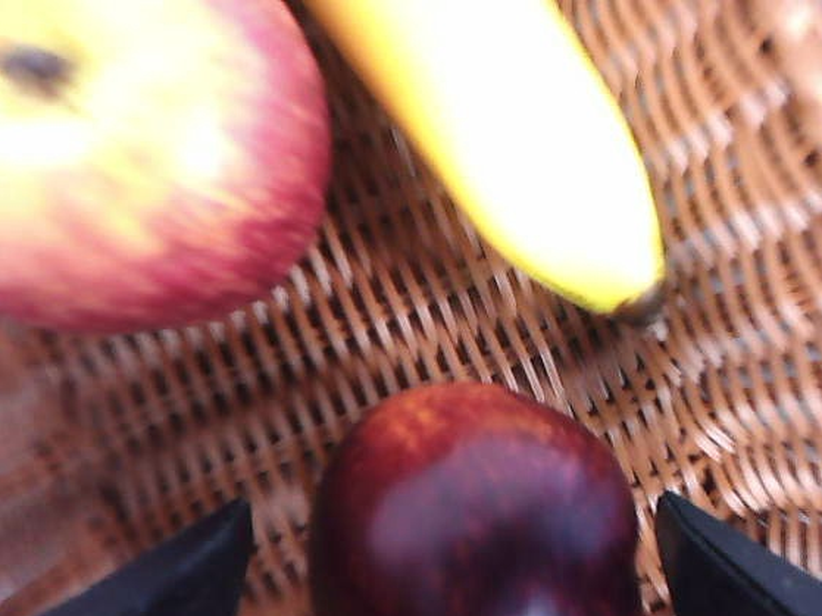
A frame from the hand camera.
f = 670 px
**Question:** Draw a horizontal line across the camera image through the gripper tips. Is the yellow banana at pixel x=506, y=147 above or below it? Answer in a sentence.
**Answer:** The yellow banana at pixel x=506, y=147 appears above the gripper tips in the camera image.

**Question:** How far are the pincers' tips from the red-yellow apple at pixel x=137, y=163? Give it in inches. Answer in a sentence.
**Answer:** The Euclidean distance from the gripper fingertips to the red-yellow apple at pixel x=137, y=163 is 3.1 inches.

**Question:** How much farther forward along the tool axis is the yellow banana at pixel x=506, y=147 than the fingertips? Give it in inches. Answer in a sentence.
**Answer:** The gripper's remaining advance to be level with the yellow banana at pixel x=506, y=147 is 0.8 inches.

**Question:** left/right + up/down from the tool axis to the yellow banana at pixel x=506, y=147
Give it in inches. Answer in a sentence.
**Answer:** The planar move that aligns the end effector with the yellow banana at pixel x=506, y=147 is 0.3 inches to the right and 2.5 inches up.

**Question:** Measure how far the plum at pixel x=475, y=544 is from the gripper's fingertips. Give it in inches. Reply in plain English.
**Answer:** Straight-line range from the fingertips to the plum at pixel x=475, y=544: 0.9 inches.

